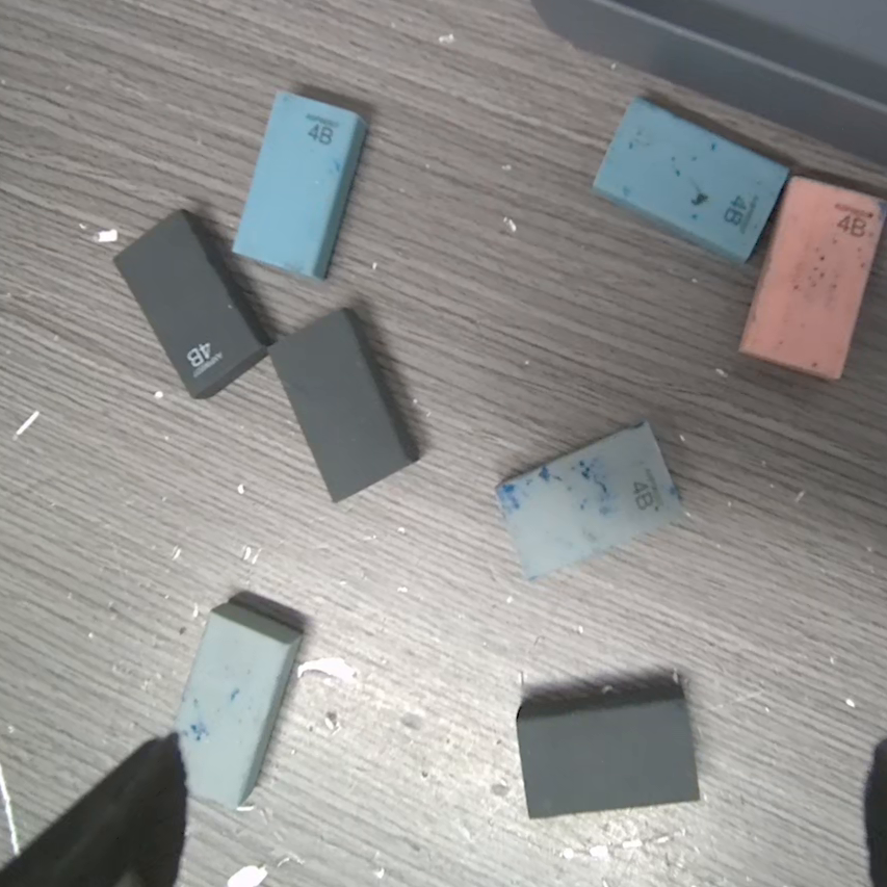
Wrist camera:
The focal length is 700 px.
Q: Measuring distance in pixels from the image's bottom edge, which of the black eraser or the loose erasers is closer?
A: the black eraser
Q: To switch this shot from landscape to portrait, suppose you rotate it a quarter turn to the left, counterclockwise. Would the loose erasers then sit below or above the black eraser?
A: below
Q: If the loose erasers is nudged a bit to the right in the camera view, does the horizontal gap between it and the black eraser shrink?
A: yes
